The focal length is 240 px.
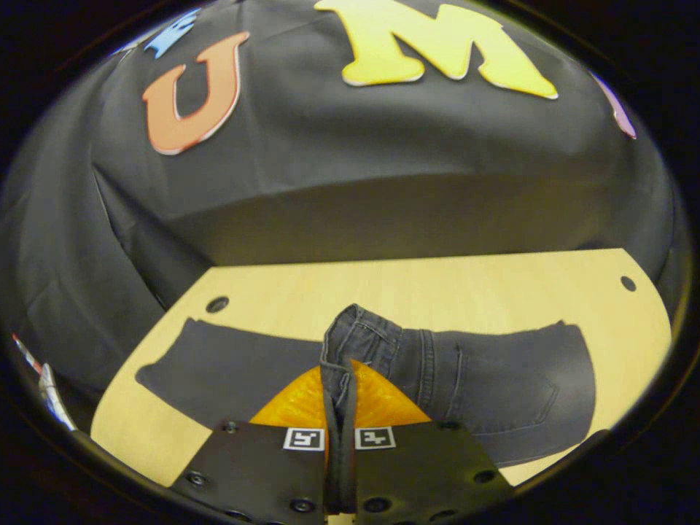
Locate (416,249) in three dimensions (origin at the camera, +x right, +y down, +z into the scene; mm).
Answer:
(115, -25, 392)

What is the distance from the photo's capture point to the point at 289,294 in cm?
38.5

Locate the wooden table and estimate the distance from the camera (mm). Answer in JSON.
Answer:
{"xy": [452, 284], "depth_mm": 359}

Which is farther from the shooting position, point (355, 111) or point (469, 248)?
point (469, 248)

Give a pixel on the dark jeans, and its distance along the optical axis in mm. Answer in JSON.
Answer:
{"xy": [489, 380], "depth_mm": 185}

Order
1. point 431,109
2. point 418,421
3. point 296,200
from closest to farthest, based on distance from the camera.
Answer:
1. point 418,421
2. point 431,109
3. point 296,200

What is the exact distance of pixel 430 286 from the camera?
14.21 inches

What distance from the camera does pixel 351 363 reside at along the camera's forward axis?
0.455 feet

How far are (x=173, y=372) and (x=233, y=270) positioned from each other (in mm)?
288

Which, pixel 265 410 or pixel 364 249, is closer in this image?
pixel 265 410

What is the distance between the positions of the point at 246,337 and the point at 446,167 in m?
0.390

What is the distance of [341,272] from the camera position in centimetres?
42.2

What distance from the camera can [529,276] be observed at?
341mm

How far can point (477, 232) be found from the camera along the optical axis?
0.348m

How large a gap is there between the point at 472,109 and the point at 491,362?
36.2 centimetres

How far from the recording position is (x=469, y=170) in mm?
278

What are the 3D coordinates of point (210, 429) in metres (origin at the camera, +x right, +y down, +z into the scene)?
(-0.151, 0.209, 0.158)

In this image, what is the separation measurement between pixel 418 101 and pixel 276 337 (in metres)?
0.415

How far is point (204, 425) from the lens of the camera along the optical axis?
0.530ft
